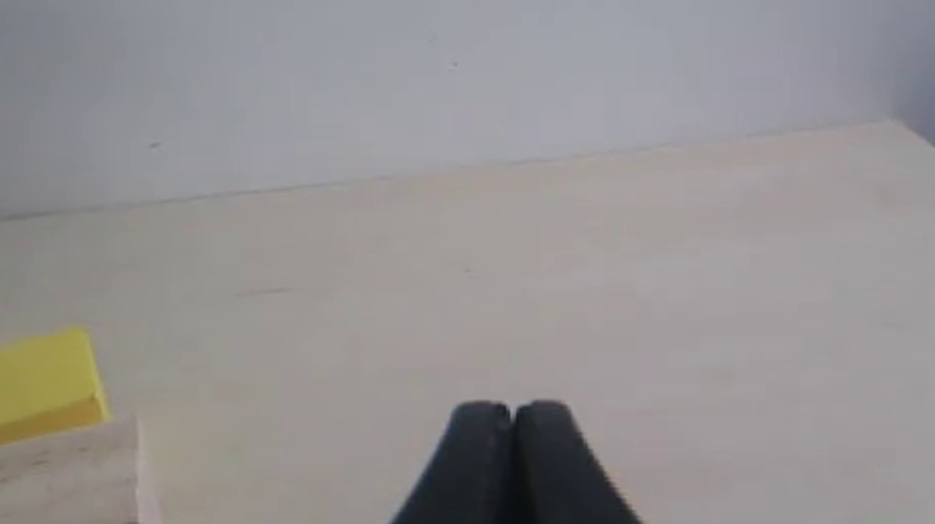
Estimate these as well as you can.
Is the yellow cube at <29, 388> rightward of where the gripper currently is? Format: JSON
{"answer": false}
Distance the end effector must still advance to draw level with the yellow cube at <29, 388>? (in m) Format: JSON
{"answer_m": 0.258}
